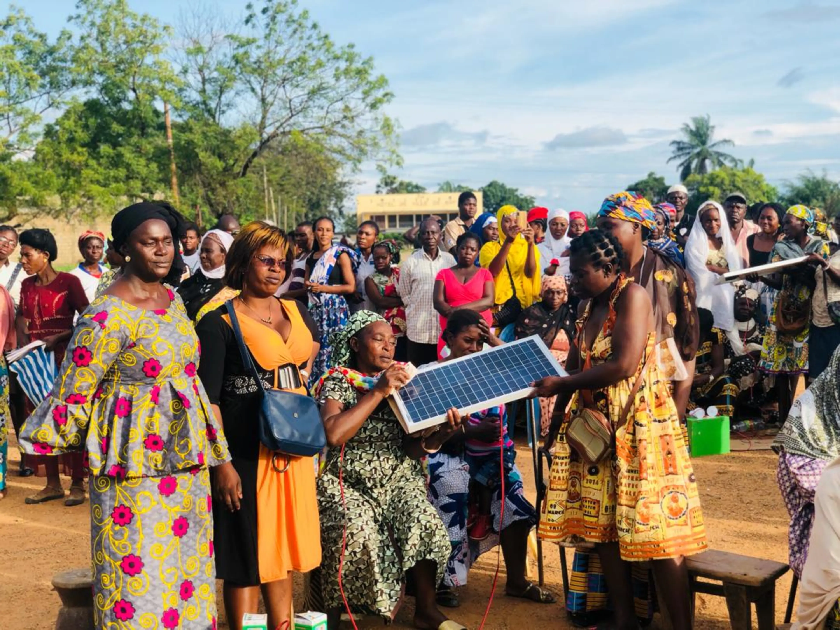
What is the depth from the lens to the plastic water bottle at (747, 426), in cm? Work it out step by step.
Edges: (730, 426), (764, 425)
Physical span across the view: about 35.7 cm
Span in pixels = sqrt((764 - 730)^2 + (426 - 425)^2) = 34 px
Focal length: about 850 px
Depth = focal length * physical span / span in pixels = 850 * 35.7 / 34 = 892.5 cm
